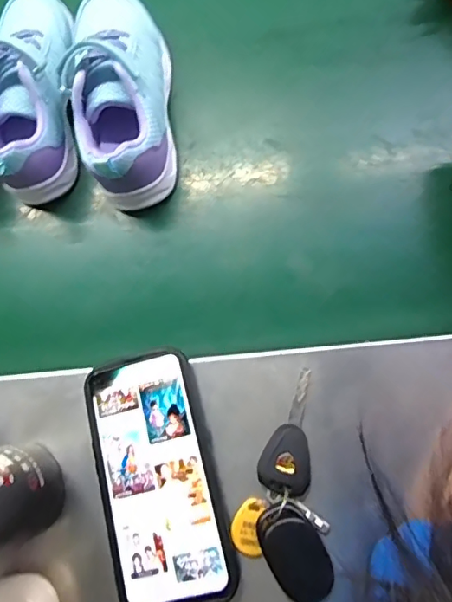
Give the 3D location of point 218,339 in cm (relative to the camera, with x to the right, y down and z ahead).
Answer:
(-0.7, 2.7, 38.2)

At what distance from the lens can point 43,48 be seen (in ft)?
1.273

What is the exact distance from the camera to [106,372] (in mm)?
366

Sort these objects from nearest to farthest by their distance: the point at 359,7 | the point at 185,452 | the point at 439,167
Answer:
1. the point at 185,452
2. the point at 439,167
3. the point at 359,7

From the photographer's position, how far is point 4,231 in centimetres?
43.8

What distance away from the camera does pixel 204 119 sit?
428mm

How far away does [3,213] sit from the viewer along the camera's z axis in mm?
442

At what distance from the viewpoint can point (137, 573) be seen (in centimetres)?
34.1

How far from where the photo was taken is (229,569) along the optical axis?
0.336 m

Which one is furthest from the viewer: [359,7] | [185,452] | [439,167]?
[359,7]

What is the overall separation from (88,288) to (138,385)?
4.11 inches

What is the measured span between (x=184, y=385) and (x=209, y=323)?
5.4 centimetres

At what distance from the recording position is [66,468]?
38.6cm

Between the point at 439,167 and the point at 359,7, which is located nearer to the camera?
the point at 439,167

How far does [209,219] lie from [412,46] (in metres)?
0.228

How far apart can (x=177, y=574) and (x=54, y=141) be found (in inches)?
13.02

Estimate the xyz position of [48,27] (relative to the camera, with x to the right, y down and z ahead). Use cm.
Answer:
(-16.0, -24.7, 40.6)

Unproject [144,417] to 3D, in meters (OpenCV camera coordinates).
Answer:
(-0.059, 0.080, 0.355)

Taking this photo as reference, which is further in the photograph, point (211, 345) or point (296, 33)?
point (296, 33)

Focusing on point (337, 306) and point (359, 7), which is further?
point (359, 7)

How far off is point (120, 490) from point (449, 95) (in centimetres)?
39.2

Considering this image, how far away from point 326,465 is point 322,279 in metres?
0.132

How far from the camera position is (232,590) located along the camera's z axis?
335 mm
